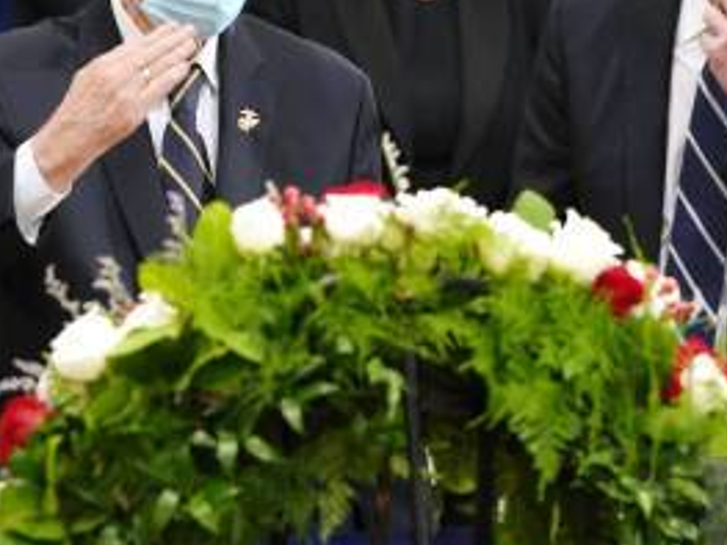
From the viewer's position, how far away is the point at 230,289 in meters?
7.11

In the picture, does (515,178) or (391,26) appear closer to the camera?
(515,178)

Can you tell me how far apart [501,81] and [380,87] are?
0.82 feet

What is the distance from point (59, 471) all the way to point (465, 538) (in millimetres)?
718

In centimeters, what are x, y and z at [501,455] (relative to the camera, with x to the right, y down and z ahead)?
(14, 18, 733)

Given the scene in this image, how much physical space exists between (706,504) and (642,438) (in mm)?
122

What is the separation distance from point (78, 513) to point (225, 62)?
7.48ft

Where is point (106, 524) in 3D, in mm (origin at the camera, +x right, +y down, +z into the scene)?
(-243, 238, 7057)

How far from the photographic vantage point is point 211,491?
7016 millimetres

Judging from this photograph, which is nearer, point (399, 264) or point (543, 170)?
point (399, 264)

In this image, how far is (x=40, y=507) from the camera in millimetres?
7083

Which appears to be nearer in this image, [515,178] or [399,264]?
[399,264]

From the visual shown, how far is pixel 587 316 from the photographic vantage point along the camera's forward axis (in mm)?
7204

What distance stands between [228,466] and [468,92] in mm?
5224

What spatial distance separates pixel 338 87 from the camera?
30.8 feet

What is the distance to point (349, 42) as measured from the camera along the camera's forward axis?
1214cm

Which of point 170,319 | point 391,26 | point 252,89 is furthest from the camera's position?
point 391,26

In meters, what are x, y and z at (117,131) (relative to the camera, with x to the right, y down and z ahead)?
(-0.28, -0.16, 8.61)

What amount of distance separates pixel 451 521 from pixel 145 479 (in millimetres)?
755

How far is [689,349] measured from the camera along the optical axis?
7.34 meters

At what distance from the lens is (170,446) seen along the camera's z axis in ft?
23.1

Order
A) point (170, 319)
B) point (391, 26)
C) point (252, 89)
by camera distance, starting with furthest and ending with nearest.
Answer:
point (391, 26) > point (252, 89) > point (170, 319)

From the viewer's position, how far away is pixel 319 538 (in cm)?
773
